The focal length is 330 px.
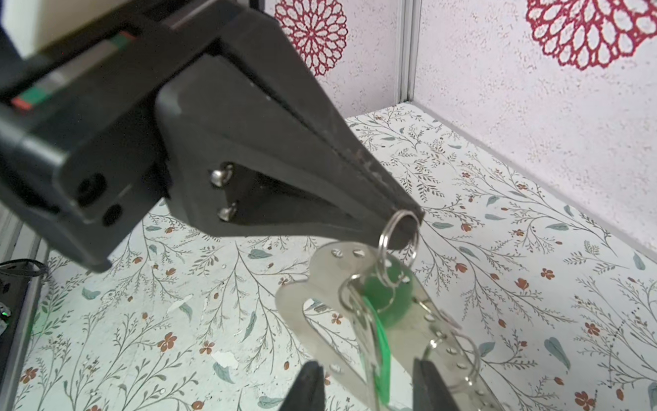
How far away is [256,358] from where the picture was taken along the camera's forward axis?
36.6 centimetres

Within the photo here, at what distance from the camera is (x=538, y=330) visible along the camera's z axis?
0.35 metres

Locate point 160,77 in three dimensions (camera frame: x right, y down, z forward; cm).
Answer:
(-4.0, -2.9, 8.5)

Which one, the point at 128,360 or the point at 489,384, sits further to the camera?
the point at 128,360

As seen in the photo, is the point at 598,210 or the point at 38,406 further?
the point at 598,210

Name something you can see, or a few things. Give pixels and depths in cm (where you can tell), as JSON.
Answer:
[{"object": "green-tagged key", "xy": [383, 300]}, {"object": "table", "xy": [617, 363], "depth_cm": 31.1}, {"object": "small split ring", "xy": [383, 236]}]

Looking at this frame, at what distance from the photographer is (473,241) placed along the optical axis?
0.45 metres

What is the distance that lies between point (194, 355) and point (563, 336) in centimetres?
39.7

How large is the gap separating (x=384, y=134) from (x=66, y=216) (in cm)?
64.7

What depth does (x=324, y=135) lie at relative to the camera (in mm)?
100

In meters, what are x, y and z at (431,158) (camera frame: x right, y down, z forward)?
(0.196, -0.083, 0.607)

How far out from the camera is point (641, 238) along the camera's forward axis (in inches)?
16.31

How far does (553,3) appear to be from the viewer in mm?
454

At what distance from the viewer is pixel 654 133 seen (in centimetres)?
38.6

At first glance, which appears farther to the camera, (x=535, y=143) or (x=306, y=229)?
(x=535, y=143)

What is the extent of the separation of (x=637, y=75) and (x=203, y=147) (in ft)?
1.80

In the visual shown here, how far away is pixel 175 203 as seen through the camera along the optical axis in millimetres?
113

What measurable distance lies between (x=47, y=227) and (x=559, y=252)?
507 millimetres
